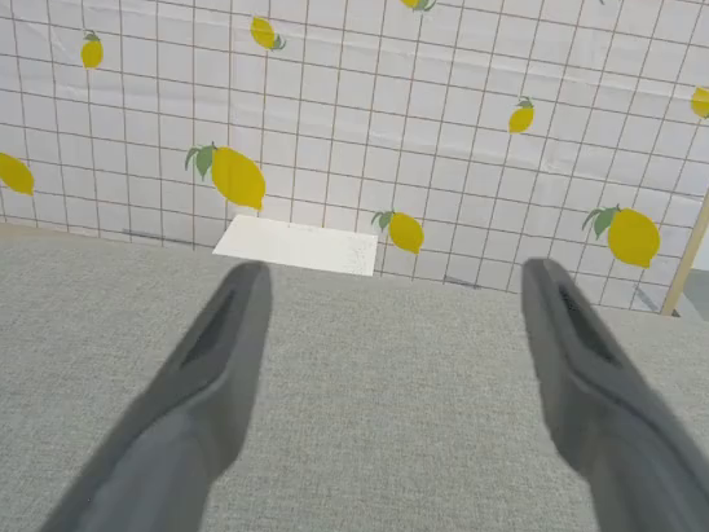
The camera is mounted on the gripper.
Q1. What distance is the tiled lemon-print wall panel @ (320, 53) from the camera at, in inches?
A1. Estimated at 32 in.

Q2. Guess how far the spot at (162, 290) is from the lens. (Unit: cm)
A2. Looks like 39 cm.

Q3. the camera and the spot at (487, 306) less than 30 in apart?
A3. yes

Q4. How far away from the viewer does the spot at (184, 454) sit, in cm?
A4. I'd say 7 cm.

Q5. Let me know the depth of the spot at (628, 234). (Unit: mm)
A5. The depth is 918 mm.

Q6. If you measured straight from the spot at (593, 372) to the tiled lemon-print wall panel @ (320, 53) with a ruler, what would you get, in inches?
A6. Roughly 32 in.

